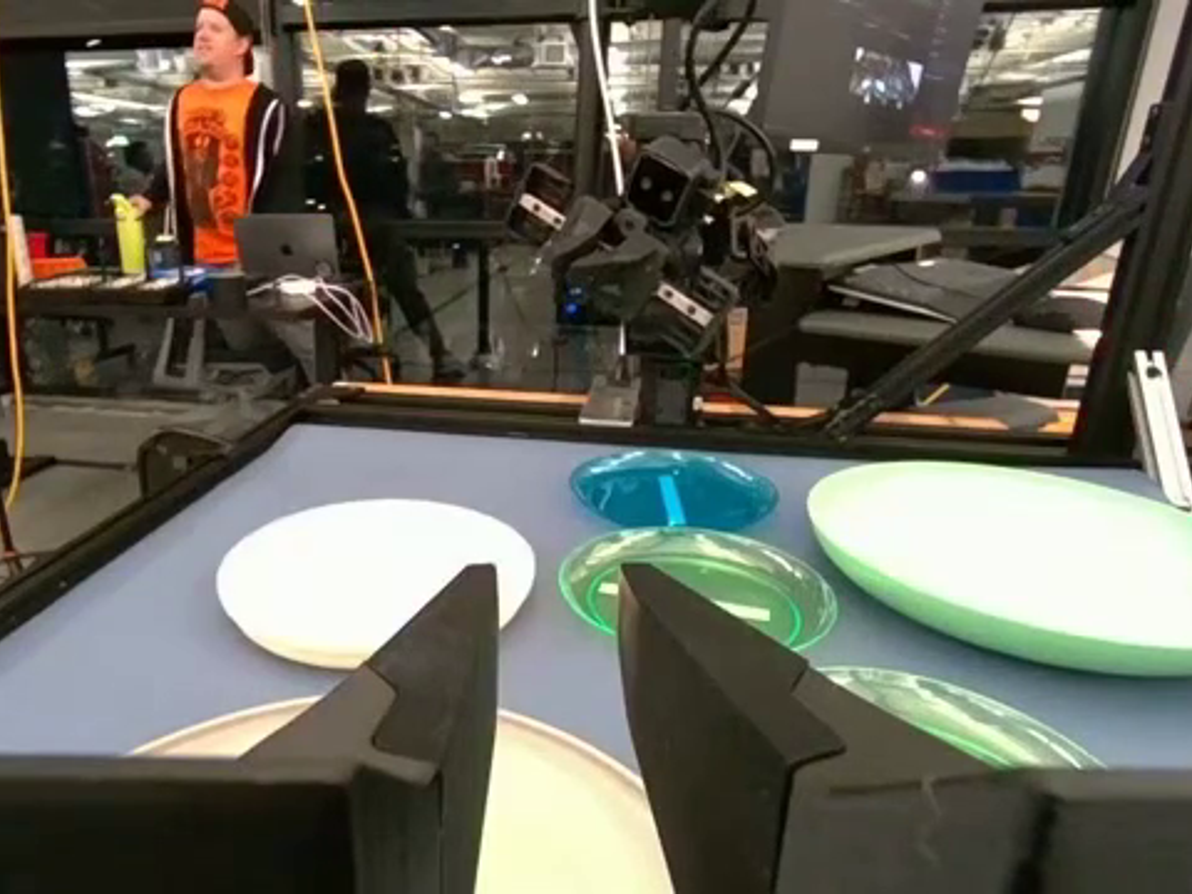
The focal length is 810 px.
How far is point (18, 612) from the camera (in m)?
0.447
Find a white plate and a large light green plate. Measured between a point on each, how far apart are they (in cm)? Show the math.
White plate: at (331, 574), depth ≈ 49.5 cm
Large light green plate: at (1064, 572), depth ≈ 50.5 cm
Offset in the image plane ≈ 46.2 cm
Depth offset = 50.5 − 49.5 = 1.0 cm
Distance = √(offset in the image plane² + depth offset²) = √(46.2² + 1.0²) = 46.2 cm
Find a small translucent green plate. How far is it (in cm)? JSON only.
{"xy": [733, 569], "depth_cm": 50.4}
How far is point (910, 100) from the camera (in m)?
1.103
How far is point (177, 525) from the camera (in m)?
0.568
